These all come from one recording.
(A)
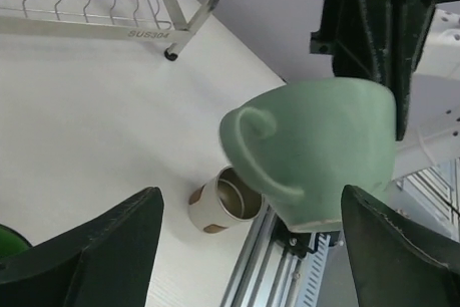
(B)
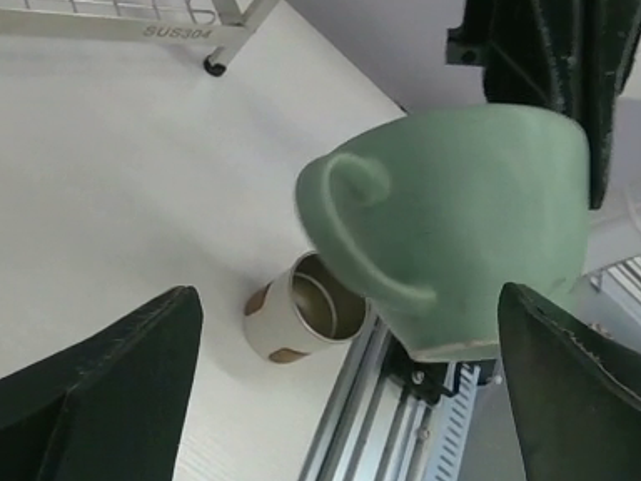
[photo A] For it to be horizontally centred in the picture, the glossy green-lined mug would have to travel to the left.
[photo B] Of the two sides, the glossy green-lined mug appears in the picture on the right.
